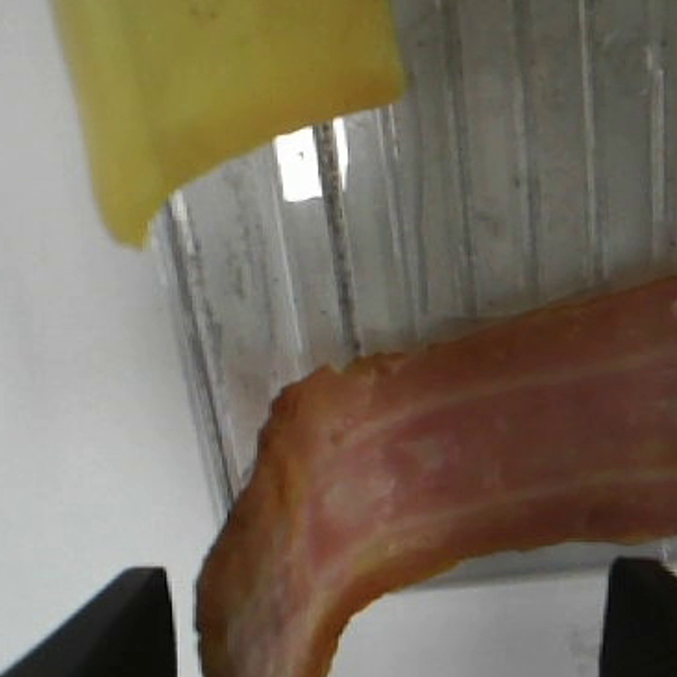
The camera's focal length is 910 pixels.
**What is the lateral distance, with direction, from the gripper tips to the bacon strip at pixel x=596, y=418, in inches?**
Right 1.5 in.

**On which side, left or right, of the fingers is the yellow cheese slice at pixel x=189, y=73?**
Left.

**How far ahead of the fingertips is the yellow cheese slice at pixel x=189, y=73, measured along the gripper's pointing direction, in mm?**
10 mm.

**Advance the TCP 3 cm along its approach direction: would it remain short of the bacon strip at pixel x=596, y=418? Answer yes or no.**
Yes.

